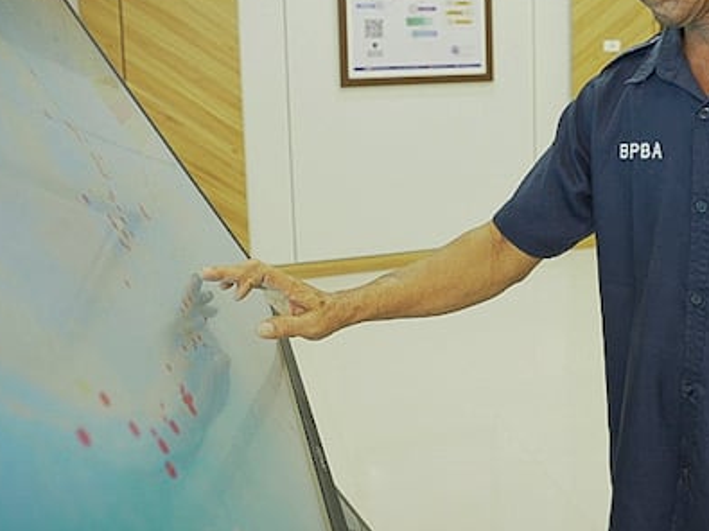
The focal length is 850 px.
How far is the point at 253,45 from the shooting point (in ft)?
17.7

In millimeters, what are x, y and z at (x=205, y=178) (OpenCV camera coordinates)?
(-924, -558, 5486)

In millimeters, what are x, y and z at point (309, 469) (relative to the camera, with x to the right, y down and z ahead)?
(-46, 225, 978)

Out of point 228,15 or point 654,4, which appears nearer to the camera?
point 654,4

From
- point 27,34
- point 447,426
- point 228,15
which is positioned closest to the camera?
point 27,34

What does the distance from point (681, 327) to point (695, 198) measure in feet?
0.61

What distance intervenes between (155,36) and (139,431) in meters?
4.91

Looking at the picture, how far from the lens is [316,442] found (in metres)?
1.07

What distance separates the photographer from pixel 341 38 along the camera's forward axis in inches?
214

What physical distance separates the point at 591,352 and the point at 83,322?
3.72 meters

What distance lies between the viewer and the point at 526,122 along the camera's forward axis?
5.89 meters

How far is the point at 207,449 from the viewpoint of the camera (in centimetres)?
74

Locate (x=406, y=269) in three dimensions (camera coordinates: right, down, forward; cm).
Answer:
(9, 1, 144)

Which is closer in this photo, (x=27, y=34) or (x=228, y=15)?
(x=27, y=34)

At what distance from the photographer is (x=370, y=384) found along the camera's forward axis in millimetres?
3881

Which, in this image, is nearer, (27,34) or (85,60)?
(27,34)

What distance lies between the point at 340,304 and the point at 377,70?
444 cm

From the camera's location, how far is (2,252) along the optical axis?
0.63m

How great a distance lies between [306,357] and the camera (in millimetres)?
4247

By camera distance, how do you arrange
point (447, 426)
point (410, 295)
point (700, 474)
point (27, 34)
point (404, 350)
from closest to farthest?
1. point (27, 34)
2. point (700, 474)
3. point (410, 295)
4. point (447, 426)
5. point (404, 350)

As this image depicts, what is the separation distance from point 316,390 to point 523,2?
331cm

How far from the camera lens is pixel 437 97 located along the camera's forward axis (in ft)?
18.6

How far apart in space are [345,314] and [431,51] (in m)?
4.57
